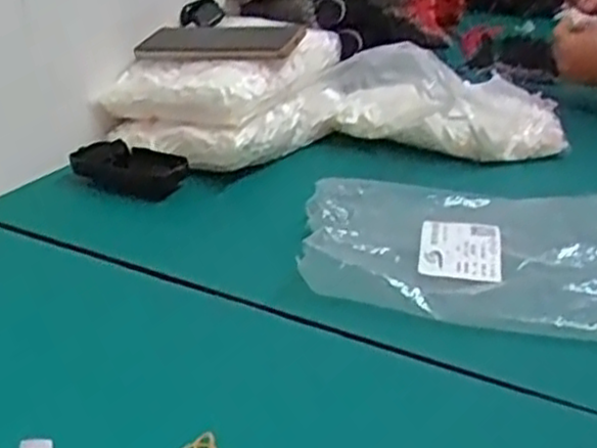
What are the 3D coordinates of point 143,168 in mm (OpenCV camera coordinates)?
(-145, -52, 724)

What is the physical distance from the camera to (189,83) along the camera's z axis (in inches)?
29.77

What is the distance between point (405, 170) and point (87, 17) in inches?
14.59

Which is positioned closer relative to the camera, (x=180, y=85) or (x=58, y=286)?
(x=58, y=286)

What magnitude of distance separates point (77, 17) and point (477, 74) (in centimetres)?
57.0

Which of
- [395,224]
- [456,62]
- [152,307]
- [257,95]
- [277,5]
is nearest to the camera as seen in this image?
[152,307]

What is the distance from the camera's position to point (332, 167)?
827mm

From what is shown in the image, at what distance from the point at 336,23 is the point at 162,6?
0.29 meters

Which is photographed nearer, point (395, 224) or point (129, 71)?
point (395, 224)

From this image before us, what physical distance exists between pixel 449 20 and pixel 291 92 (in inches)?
24.08

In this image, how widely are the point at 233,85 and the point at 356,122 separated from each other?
14.3 centimetres

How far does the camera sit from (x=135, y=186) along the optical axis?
0.73 metres

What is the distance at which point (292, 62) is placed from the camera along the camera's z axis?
0.79 meters

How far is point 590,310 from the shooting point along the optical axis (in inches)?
20.51

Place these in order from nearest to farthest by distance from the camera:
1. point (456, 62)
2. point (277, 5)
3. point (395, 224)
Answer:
1. point (395, 224)
2. point (277, 5)
3. point (456, 62)

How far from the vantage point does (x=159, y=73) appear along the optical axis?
785mm

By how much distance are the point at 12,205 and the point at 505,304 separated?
439mm

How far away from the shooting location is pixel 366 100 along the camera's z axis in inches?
33.09

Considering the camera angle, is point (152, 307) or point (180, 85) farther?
point (180, 85)

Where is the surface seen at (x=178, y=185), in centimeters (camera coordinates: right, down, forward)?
(-11.3, -3.6, 72.7)

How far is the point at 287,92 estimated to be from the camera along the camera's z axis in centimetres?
79.6

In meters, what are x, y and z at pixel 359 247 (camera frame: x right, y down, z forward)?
(0.046, 0.017, 0.588)

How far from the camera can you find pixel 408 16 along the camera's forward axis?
3.946ft
